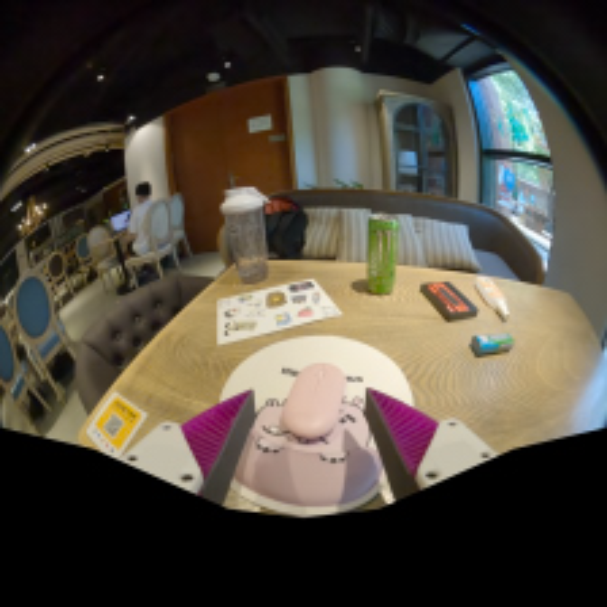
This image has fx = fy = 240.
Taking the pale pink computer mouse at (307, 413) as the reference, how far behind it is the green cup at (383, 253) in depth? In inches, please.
7.0 inches
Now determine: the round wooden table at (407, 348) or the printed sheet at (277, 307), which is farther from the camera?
the printed sheet
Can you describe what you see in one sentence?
A gripper with purple-lined fingers is over a pink computer mouse on a wooden table that also holds a clear shaker bottle, a green can, a sheet of stickers and a few small items, in a café-like room with a cushioned sofa and a person seated in the background.
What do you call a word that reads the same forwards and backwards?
It's called a palindrome.
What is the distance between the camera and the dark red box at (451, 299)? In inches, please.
15.3 inches
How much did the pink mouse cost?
I can't tell its price from a photo.
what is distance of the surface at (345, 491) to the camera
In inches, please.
6.0 inches
